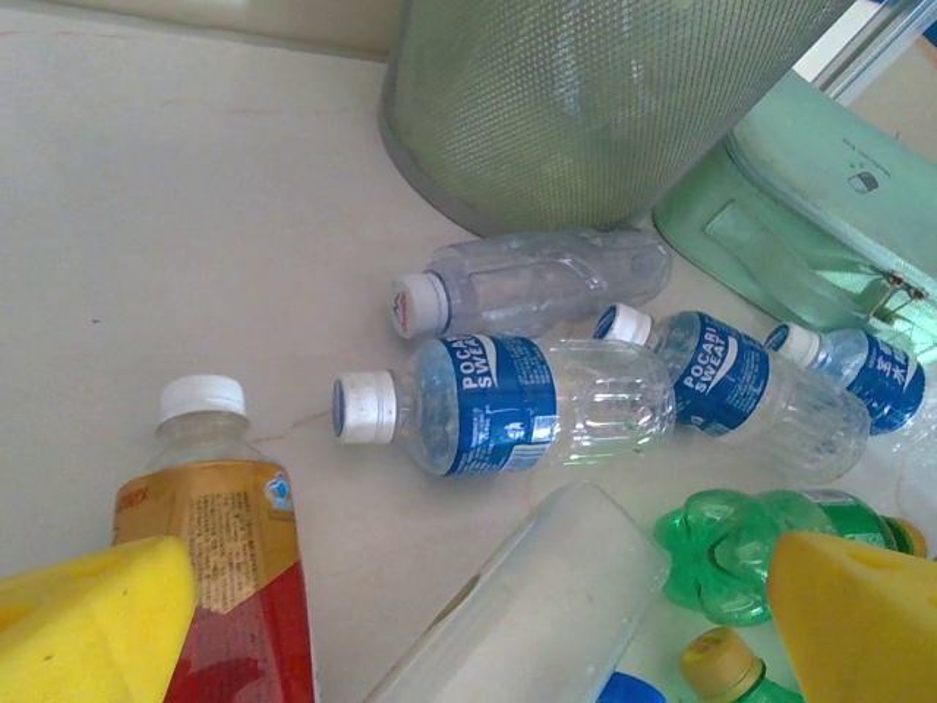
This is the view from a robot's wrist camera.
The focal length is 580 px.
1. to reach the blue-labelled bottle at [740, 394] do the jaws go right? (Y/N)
Y.
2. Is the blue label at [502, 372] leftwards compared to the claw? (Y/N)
N.
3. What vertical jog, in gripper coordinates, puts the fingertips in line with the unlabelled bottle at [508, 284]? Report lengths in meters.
Down: 0.026 m.
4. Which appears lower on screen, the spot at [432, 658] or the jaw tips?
The spot at [432, 658].
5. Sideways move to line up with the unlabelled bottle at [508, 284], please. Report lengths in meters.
Right: 0.017 m.
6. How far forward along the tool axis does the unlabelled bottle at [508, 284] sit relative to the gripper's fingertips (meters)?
0.213 m.
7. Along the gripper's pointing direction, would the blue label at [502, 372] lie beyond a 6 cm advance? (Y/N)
Y.
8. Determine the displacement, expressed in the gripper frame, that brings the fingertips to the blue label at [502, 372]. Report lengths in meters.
Right: 0.011 m, then down: 0.041 m, then forward: 0.145 m.
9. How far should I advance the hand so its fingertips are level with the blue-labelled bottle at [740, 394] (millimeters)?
199 mm.
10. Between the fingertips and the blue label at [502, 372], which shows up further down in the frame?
The fingertips.
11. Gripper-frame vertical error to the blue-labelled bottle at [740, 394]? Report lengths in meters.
Down: 0.083 m.
